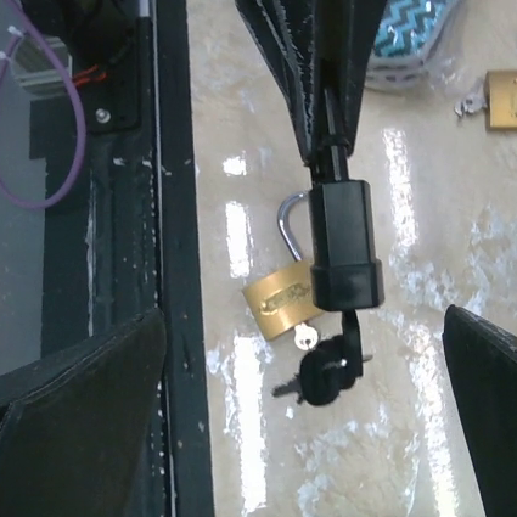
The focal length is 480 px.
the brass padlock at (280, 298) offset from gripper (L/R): Left by 22 millimeters.
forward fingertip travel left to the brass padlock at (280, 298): 157 millimeters.
